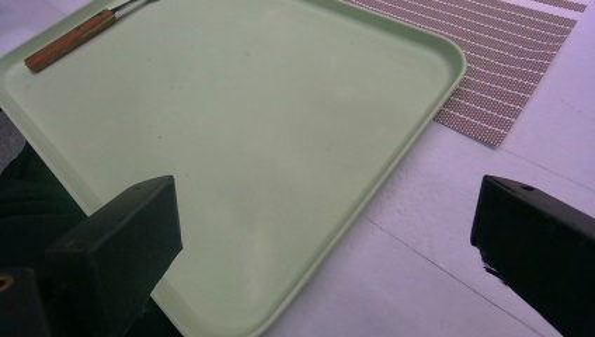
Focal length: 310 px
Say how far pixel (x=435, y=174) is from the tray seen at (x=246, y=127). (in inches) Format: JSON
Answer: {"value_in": 5.4}
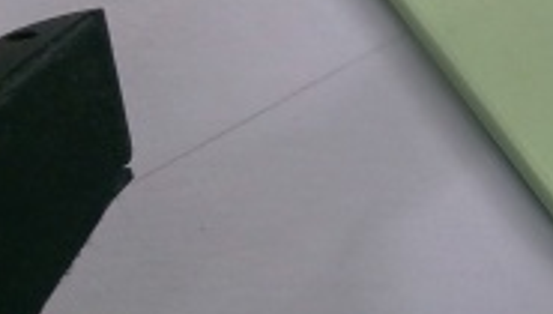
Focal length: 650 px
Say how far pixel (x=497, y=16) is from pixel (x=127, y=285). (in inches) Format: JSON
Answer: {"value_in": 5.5}
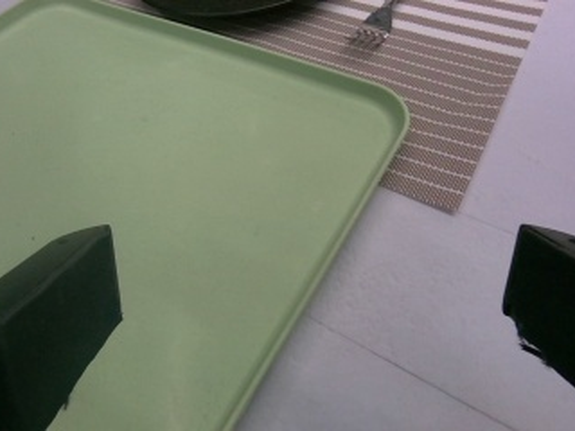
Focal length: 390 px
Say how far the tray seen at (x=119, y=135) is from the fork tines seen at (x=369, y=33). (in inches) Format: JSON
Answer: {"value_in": 8.1}
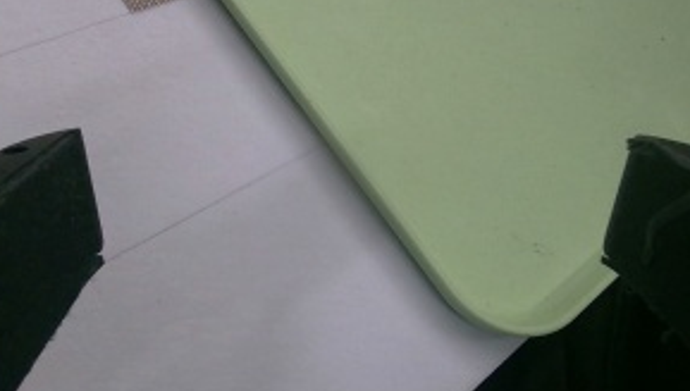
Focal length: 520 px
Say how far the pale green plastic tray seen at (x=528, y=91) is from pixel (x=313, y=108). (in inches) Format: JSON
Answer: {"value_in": 4.4}
